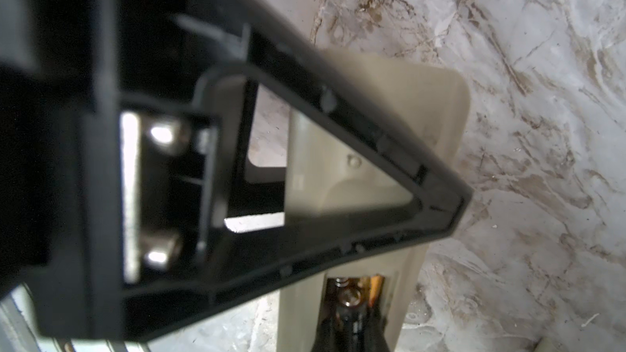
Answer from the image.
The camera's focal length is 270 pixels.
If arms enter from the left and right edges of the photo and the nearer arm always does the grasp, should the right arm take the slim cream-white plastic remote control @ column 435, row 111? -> Yes
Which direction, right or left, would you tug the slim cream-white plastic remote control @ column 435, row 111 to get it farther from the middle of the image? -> Right
